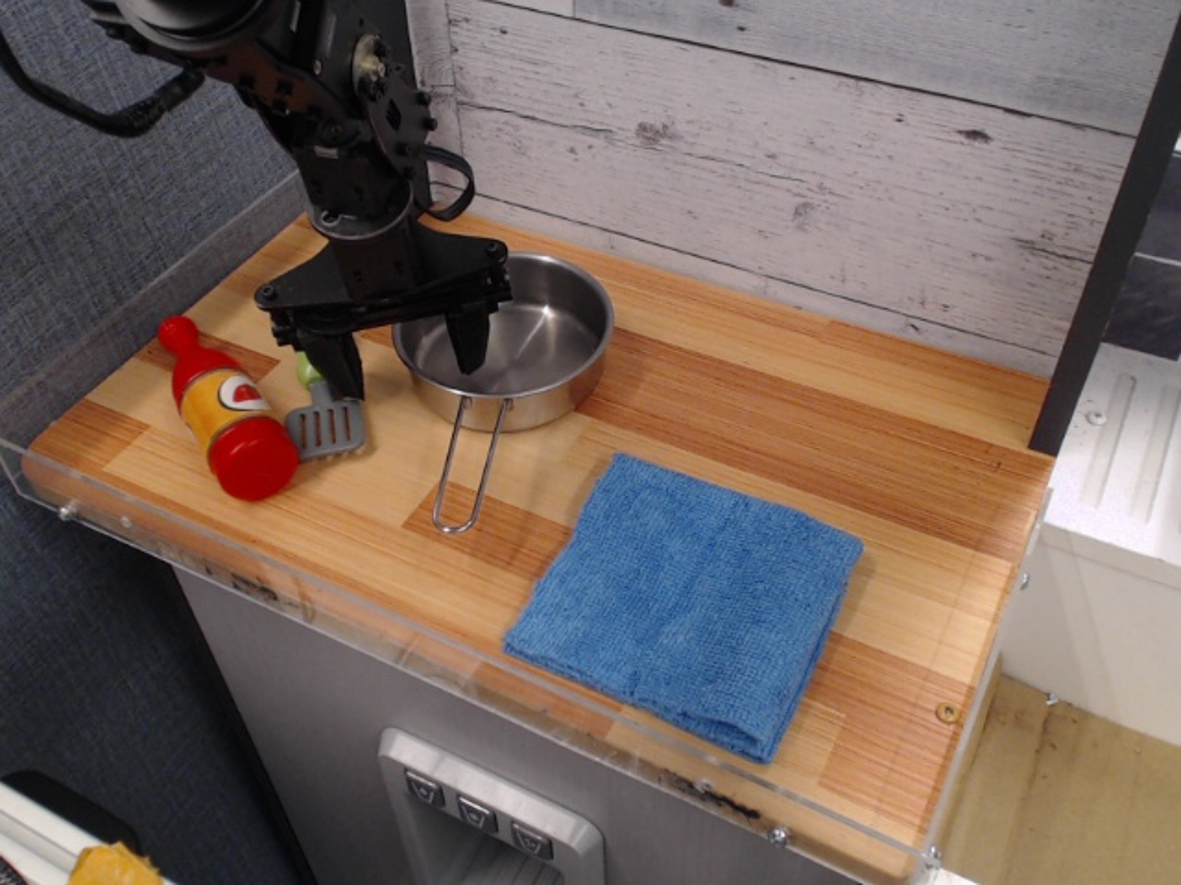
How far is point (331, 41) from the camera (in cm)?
33.2
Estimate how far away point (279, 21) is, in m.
0.312
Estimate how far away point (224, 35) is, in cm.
28.6
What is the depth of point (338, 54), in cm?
33.7
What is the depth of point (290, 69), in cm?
31.8
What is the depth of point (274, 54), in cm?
31.5
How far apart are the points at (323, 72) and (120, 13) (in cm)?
5.7
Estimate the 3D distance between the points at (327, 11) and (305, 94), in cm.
2.6
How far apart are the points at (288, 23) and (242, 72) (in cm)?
2.3
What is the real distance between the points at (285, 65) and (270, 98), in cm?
3.8
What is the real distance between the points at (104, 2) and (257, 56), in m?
0.040
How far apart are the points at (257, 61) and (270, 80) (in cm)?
1.6
